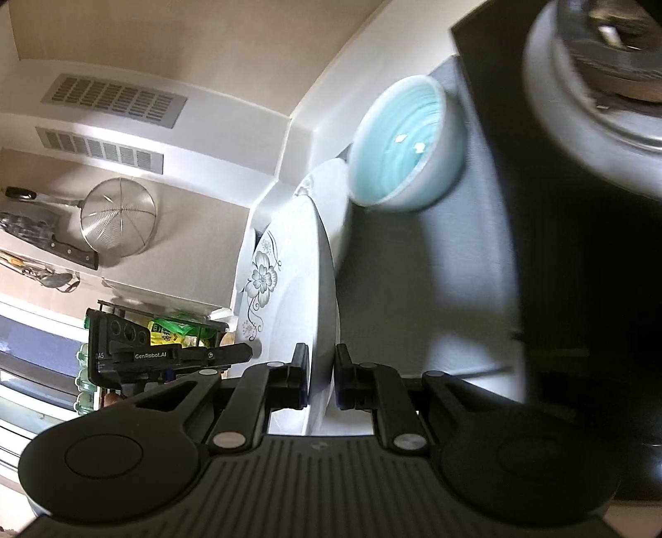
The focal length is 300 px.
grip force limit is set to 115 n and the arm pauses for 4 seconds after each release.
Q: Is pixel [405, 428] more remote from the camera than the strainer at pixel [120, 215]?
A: nope
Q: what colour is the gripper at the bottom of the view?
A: the gripper is black.
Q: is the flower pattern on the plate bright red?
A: no, the flower pattern on the plate is grey.
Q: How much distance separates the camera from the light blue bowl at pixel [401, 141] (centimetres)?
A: about 25.7 centimetres
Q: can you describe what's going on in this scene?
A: a gripper is holding a patterned plate on edge in a kitchen, with a bowl and part of a stove close by. utensils including a strainer hang against the wall, and there are vents in a white panel. another robot gripper is visible off to the left.
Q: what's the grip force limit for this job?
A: the grip force limit is 115 n.
